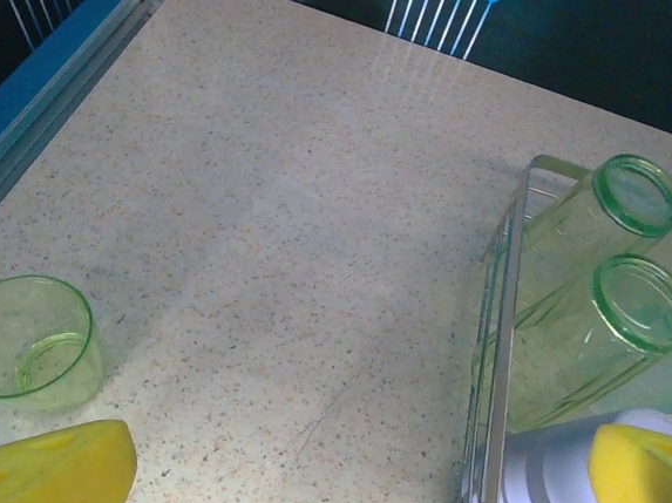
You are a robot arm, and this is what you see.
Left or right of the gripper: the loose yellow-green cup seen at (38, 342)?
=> Left, no doubt.
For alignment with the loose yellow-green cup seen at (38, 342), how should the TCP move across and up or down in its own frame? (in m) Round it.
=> You'd move 0.23 metres left and 0.11 metres down.
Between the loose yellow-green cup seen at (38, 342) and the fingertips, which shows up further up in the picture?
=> The loose yellow-green cup seen at (38, 342) is further up in the picture.
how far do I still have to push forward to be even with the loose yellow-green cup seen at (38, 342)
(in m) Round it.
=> Roughly 0.19 metres ahead of the tips.
